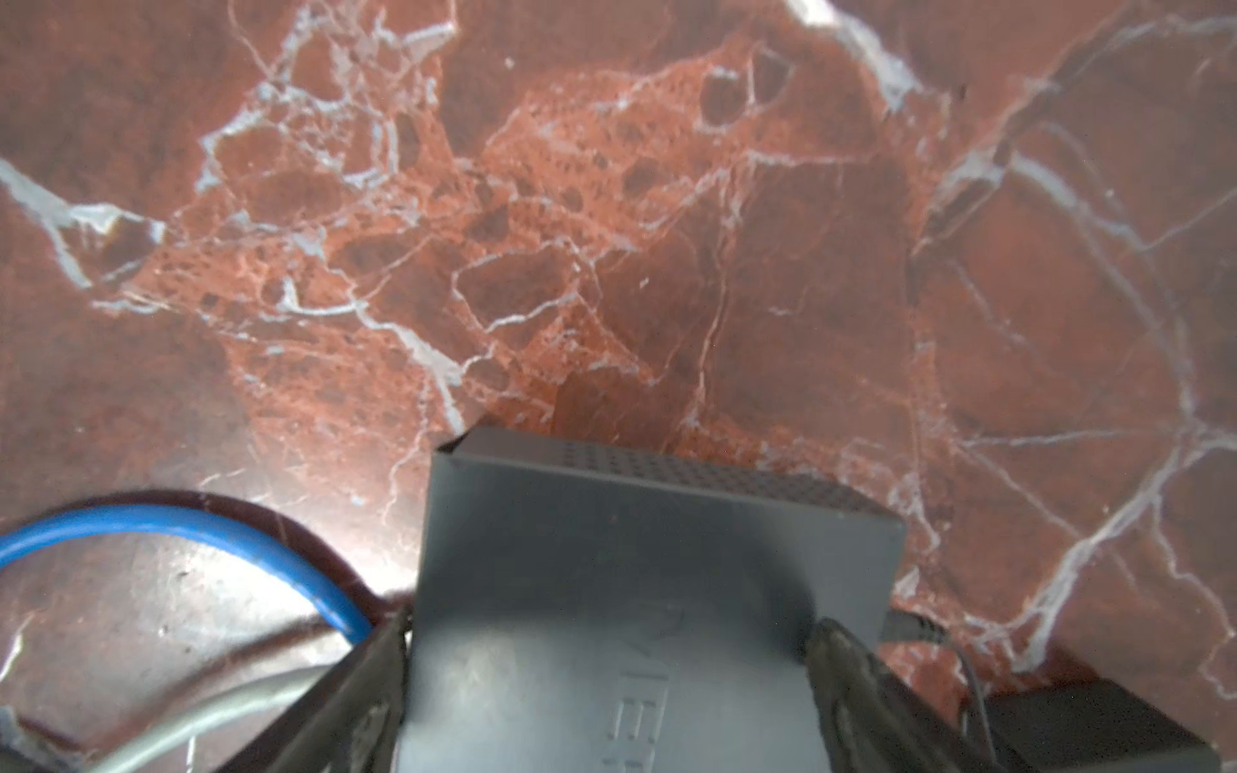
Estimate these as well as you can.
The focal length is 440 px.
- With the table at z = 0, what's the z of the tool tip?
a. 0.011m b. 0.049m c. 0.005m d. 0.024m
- d. 0.024m
